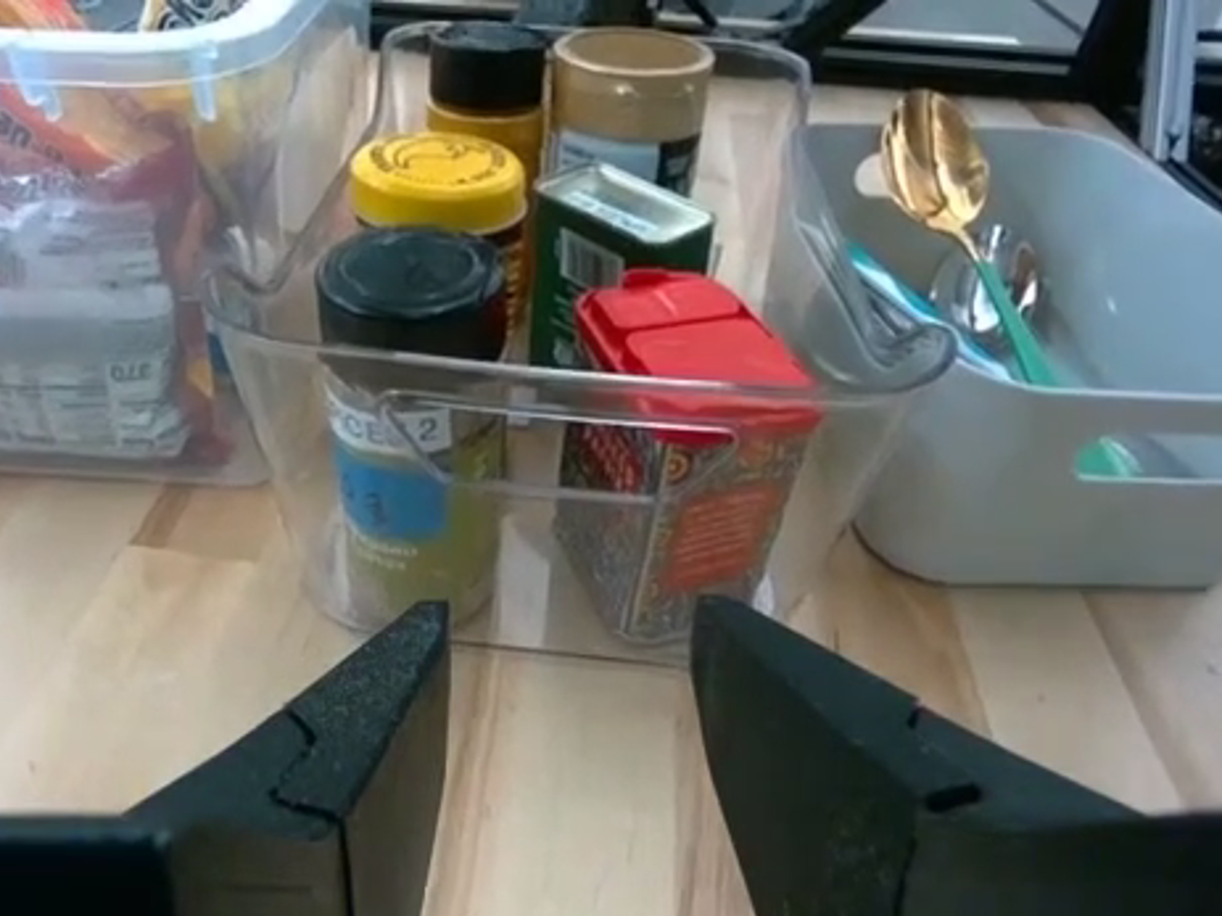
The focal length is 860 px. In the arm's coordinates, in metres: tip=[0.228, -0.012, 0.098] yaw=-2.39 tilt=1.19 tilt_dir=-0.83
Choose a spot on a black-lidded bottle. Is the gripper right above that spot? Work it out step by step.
Black-lidded bottle: pixel (413, 275)
Going straight down, the gripper lands: below the picture
Error right in the picture ~ -0.029 m
Error up in the picture ~ 0.108 m
Picture right, in the arm's axes = (cos(yaw), sin(yaw)) = (cos(-2.39), sin(-2.39)) = (-0.731, -0.683)
Picture up, in the arm's axes = (-sin(yaw), cos(yaw)) = (0.683, -0.731)
Move = error right * picture right + error up * picture up = -0.029 * (-0.731, -0.683) + 0.108 * (0.683, -0.731) = (0.095, -0.059) m
Target = tip + move = (0.228, -0.012) + (0.095, -0.059) = (0.323, -0.071) m
Distance to move = sqrt(0.095**2 + (-0.059)**2) = 0.112 m
Lined up (within 0.02 m)? 0.112 >= 0.02, so no
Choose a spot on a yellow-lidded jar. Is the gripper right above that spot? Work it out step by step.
Yellow-lidded jar: pixel (439, 180)
Going straight down, the gripper lands: below the picture
Error right in the picture ~ -0.026 m
Error up in the picture ~ 0.157 m
Picture right, in the arm's axes = (cos(yaw), sin(yaw)) = (cos(-2.39), sin(-2.39)) = (-0.731, -0.683)
Picture up, in the arm's axes = (-sin(yaw), cos(yaw)) = (0.683, -0.731)
Move = error right * picture right + error up * picture up = -0.026 * (-0.731, -0.683) + 0.157 * (0.683, -0.731) = (0.126, -0.097) m
Target = tip + move = (0.228, -0.012) + (0.126, -0.097) = (0.354, -0.109) m
Distance to move = sqrt(0.126**2 + (-0.097)**2) = 0.159 m
Lined up (within 0.02 m)? 0.159 >= 0.02, so no
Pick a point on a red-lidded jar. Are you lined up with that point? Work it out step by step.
Red-lidded jar: pixel (687, 347)
Going straight down, the gripper lands: below the picture
Error right in the picture ~ 0.038 m
Error up in the picture ~ 0.112 m
Picture right, in the arm's axes = (cos(yaw), sin(yaw)) = (cos(-2.39), sin(-2.39)) = (-0.731, -0.683)
Picture up, in the arm's axes = (-sin(yaw), cos(yaw)) = (0.683, -0.731)
Move = error right * picture right + error up * picture up = 0.038 * (-0.731, -0.683) + 0.112 * (0.683, -0.731) = (0.049, -0.108) m
Target = tip + move = (0.228, -0.012) + (0.049, -0.108) = (0.277, -0.120) m
Distance to move = sqrt(0.049**2 + (-0.108)**2) = 0.119 m
Lined up (within 0.02 m)? 0.119 >= 0.02, so no
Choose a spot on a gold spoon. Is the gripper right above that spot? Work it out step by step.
Gold spoon: pixel (935, 159)
Going straight down, the gripper lands: below the picture
Error right in the picture ~ 0.164 m
Error up in the picture ~ 0.267 m
Picture right, in the arm's axes = (cos(yaw), sin(yaw)) = (cos(-2.39), sin(-2.39)) = (-0.731, -0.683)
Picture up, in the arm's axes = (-sin(yaw), cos(yaw)) = (0.683, -0.731)
Move = error right * picture right + error up * picture up = 0.164 * (-0.731, -0.683) + 0.267 * (0.683, -0.731) = (0.062, -0.307) m
Target = tip + move = (0.228, -0.012) + (0.062, -0.307) = (0.290, -0.319) m
Distance to move = sqrt(0.062**2 + (-0.307)**2) = 0.313 m
Lined up (within 0.02 m)? 0.313 >= 0.02, so no
